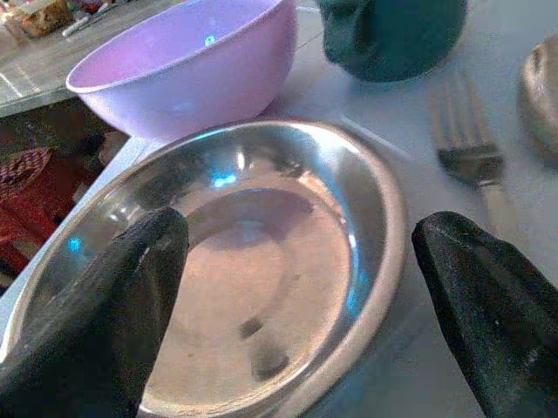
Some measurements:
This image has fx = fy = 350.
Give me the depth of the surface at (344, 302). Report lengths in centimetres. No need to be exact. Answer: 12
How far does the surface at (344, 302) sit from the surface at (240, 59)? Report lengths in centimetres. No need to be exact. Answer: 12
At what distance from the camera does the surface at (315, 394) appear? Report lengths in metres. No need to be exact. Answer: 0.08
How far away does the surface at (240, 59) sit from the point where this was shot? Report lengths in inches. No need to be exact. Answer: 7
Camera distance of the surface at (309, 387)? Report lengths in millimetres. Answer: 81
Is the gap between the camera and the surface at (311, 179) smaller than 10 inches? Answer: yes
